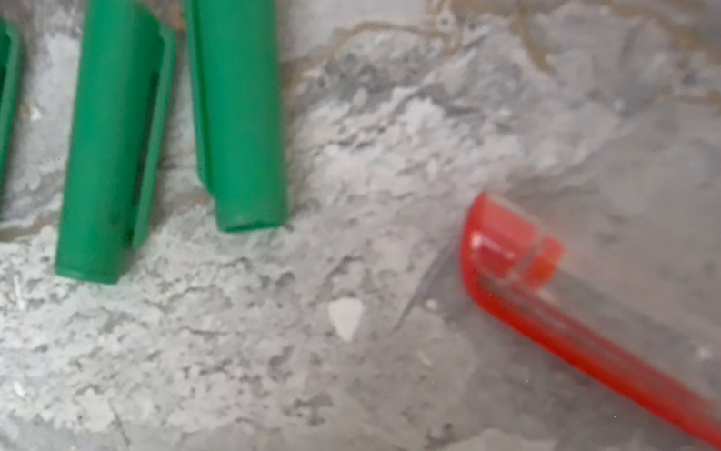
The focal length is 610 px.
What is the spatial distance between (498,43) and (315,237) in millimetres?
36

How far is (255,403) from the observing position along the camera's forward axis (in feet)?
0.31

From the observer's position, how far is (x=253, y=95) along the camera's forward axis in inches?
3.59

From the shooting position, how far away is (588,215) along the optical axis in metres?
0.10

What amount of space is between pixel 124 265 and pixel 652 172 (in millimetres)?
77

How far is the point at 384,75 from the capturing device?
0.10 meters

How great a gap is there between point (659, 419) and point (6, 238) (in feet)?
0.34

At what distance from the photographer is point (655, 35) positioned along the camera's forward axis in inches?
3.90

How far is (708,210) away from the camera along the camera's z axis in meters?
0.10

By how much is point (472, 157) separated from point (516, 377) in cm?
3.0

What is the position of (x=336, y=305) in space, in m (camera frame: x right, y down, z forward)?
(-0.004, 0.012, 0.096)

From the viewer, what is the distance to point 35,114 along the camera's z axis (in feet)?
0.33

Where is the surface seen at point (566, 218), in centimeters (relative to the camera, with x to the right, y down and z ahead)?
(2.6, 0.0, 9.6)

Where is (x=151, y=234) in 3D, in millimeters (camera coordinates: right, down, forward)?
(-35, 1, 98)

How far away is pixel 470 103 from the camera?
0.10 meters

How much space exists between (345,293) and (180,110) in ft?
0.13

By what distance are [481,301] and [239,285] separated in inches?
1.40

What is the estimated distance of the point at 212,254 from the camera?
97 millimetres
